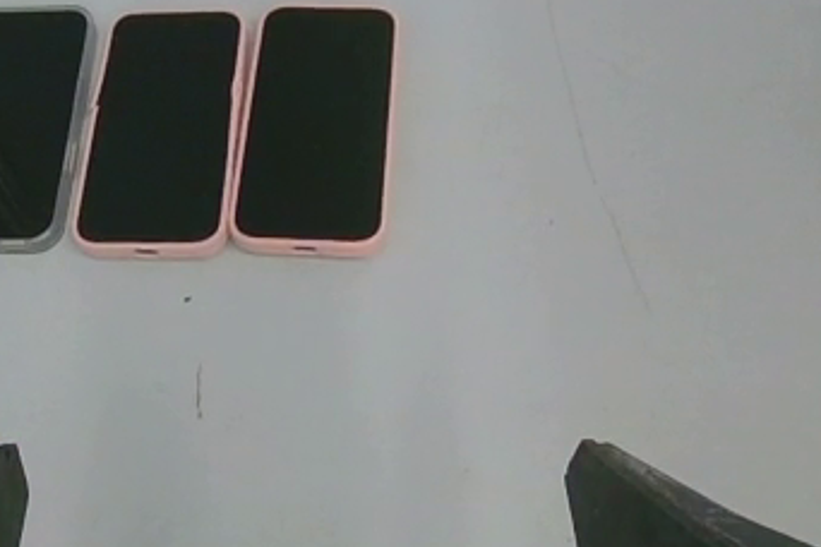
From the hand's current position, the black phone at column 164, row 116 is to the left.
The along-axis distance from the fingertips to the black phone at column 164, row 116 works out to 0.31 meters.
